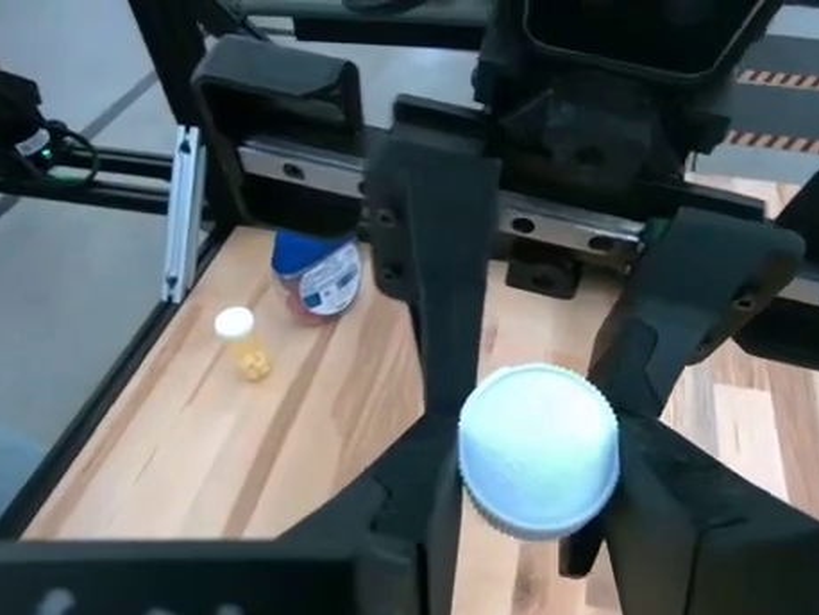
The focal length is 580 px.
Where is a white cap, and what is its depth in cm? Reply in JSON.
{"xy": [537, 444], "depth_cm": 8.9}
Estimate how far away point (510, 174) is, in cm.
14.5
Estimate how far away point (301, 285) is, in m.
0.451
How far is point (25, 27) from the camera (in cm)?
256.0
